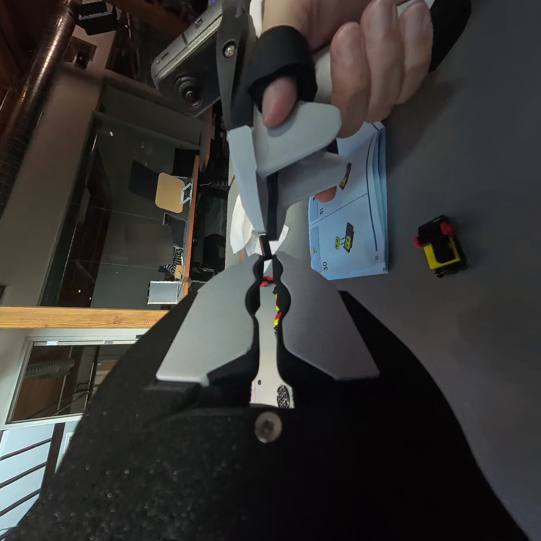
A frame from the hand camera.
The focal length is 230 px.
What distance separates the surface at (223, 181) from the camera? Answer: 2.208m
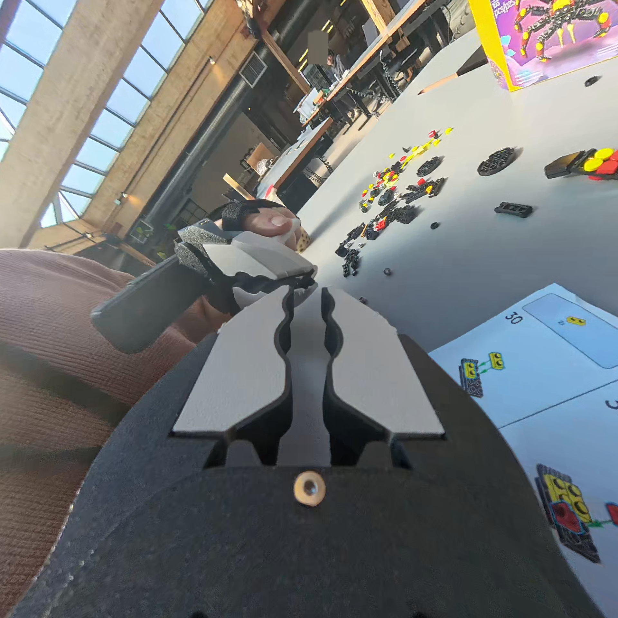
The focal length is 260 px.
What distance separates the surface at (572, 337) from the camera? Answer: 0.128m
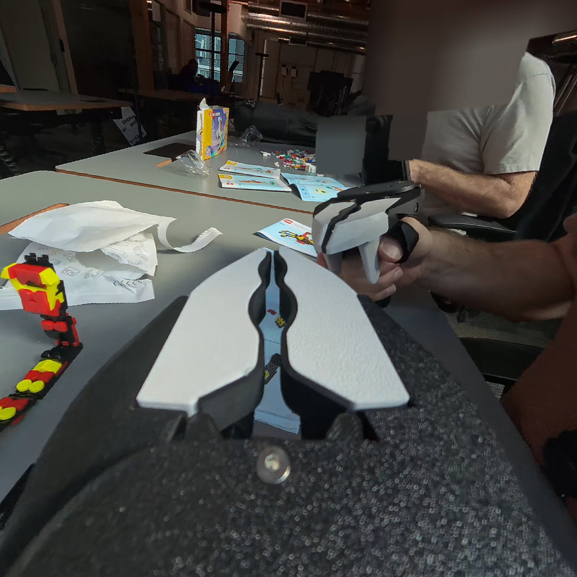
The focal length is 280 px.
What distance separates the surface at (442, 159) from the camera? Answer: 0.761m
